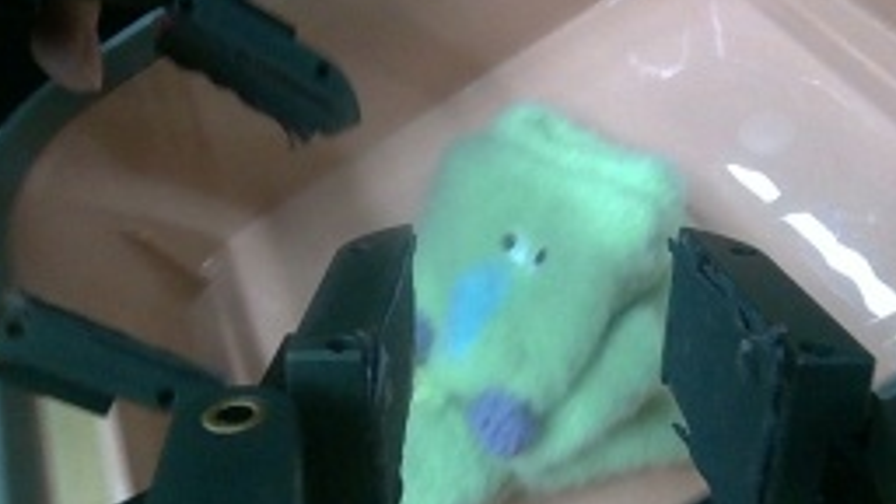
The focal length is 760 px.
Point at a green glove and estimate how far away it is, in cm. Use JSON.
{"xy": [537, 299], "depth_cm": 17.9}
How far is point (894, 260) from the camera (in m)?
0.203
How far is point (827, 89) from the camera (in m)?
0.232
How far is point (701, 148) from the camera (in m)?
0.238
